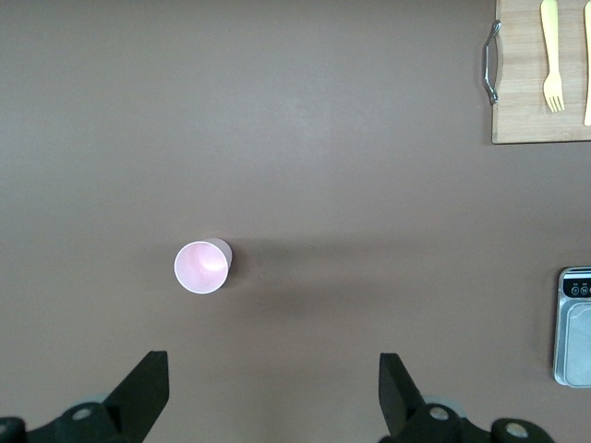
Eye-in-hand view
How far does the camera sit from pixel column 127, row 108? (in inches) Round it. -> Approx. 22 in.
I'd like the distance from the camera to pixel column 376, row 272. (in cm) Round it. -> Approx. 59 cm.
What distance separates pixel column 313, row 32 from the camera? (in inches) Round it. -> Approx. 21 in.
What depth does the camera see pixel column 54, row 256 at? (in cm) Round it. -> Approx. 59 cm.
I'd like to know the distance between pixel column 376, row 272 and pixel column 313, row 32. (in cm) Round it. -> Approx. 39 cm.
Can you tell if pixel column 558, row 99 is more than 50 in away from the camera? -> No.
